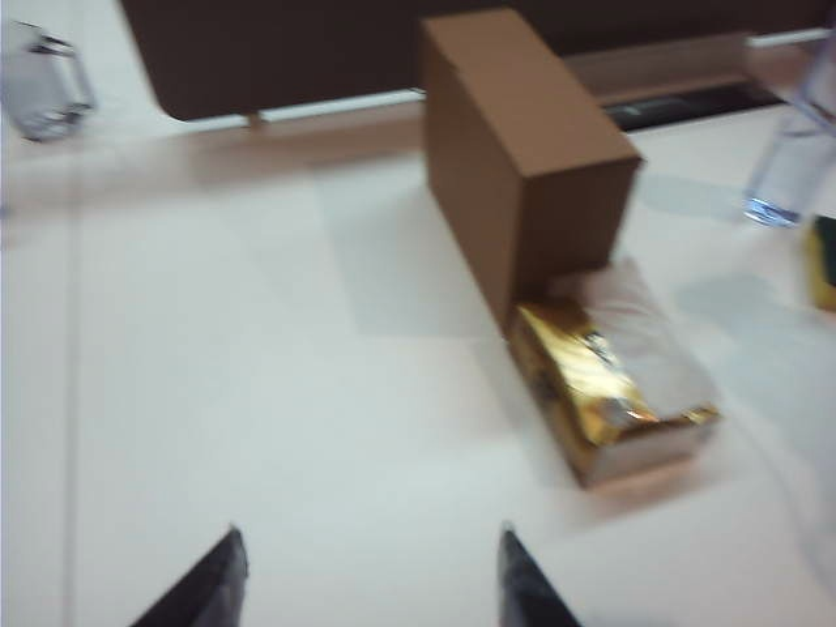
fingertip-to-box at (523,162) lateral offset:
Right: 7.0 centimeters.
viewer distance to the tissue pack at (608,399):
41.5 centimeters.
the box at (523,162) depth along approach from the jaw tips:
33.8 centimeters.
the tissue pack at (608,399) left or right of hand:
Right.
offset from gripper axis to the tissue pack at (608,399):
Right: 13.2 centimeters, down: 17.3 centimeters.
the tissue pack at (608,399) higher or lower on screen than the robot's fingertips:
Higher.
